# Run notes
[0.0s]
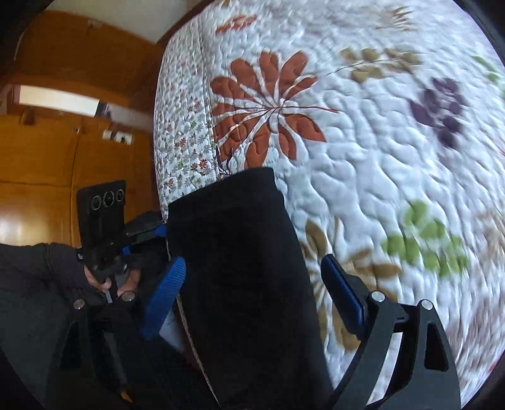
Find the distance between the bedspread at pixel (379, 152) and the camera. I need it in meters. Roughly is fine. 0.14 metres
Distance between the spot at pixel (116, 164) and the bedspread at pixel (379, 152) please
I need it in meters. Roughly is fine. 1.52 metres
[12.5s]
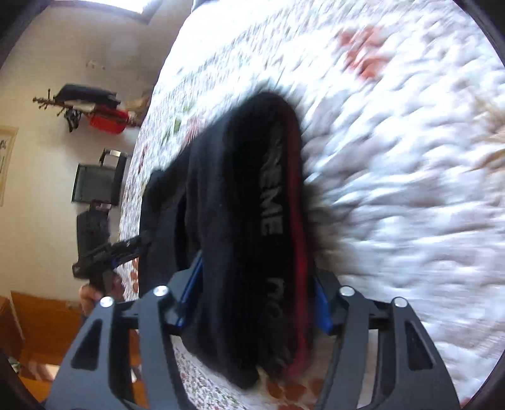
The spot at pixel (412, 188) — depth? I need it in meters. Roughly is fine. 0.09 metres
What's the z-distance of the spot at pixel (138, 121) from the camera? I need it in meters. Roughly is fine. 1.78 metres
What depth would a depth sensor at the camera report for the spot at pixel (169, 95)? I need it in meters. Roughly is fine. 0.51 metres
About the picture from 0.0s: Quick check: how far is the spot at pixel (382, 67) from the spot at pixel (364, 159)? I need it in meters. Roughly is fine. 0.11 metres
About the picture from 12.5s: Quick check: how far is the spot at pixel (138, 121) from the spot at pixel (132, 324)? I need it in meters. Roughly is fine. 2.38 metres
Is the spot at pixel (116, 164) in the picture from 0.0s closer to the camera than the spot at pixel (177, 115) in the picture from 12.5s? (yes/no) no
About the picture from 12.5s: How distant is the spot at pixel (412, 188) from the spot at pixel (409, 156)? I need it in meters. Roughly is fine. 0.02 metres
